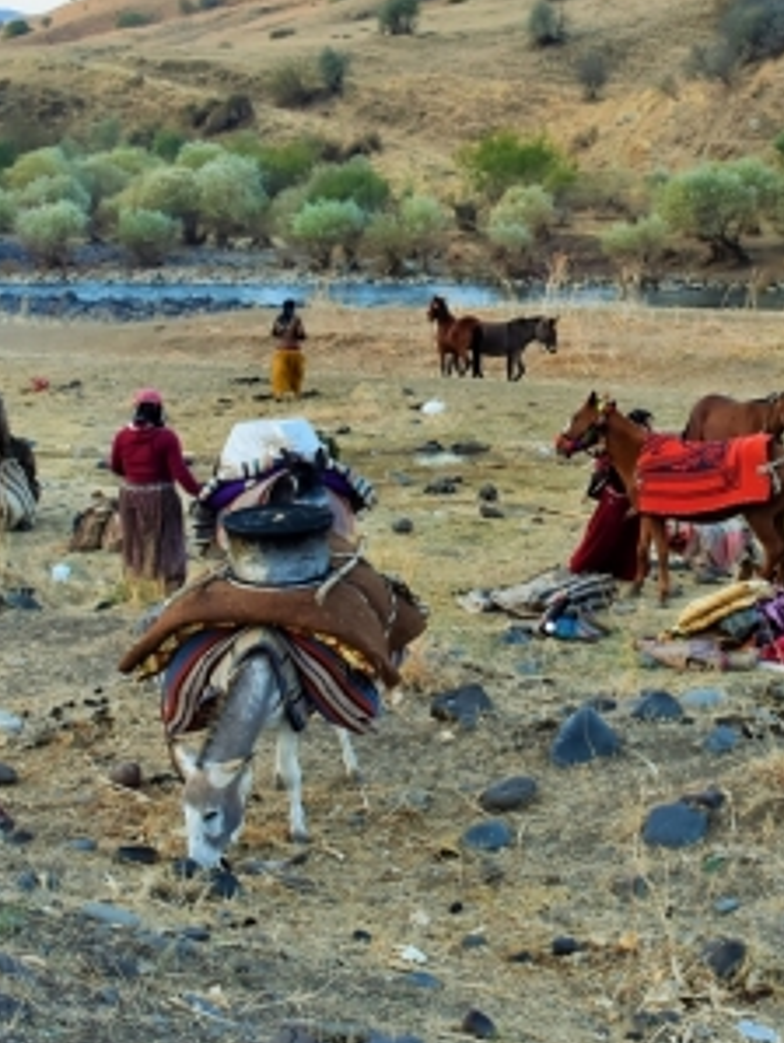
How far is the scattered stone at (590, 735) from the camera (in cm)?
829.7
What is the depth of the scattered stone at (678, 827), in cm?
735.5
